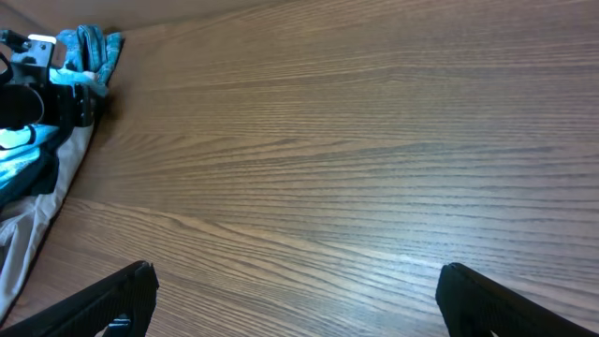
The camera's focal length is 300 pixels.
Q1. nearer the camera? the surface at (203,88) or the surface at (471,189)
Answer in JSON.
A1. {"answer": "surface at (471,189)"}

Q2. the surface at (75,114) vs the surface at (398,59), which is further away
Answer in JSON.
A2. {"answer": "surface at (75,114)"}

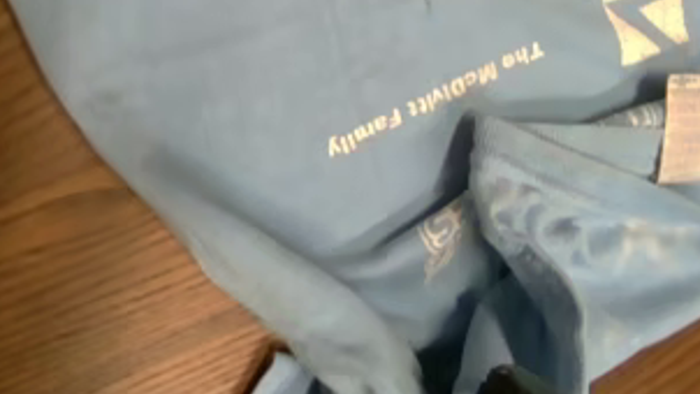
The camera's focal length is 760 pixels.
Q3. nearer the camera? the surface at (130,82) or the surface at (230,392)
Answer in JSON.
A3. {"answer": "surface at (130,82)"}

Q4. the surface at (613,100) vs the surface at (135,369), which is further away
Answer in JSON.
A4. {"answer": "surface at (613,100)"}

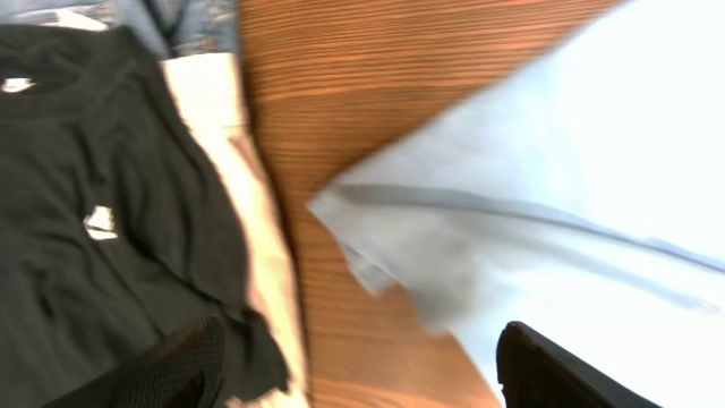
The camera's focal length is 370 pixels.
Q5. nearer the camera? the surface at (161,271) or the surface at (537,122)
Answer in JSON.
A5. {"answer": "surface at (537,122)"}

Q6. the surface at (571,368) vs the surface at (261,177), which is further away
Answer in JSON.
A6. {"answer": "surface at (261,177)"}

